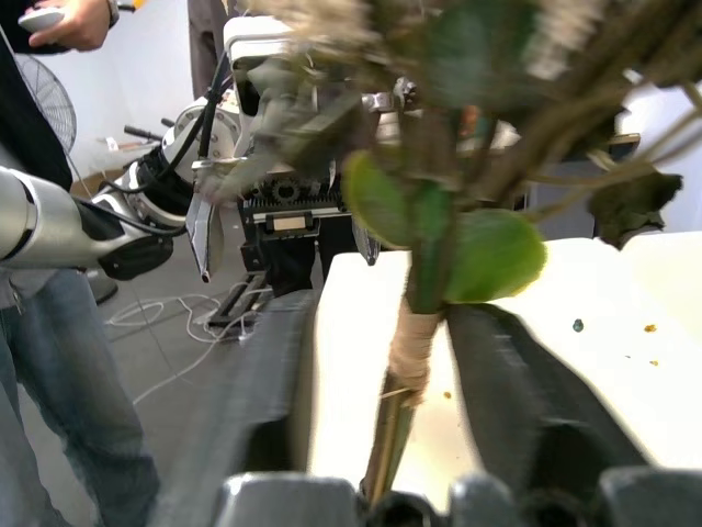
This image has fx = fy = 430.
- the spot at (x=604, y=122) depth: 8.1 centimetres.
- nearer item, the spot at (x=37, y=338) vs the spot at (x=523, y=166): The spot at (x=523, y=166).
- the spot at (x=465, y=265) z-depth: 9.1 centimetres.
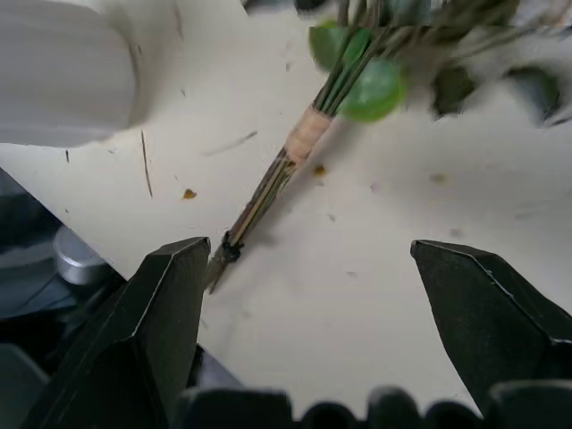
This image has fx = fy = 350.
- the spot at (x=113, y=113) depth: 21.2 centimetres.
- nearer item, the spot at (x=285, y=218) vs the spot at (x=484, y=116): The spot at (x=484, y=116).
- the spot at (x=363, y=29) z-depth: 12.4 centimetres.
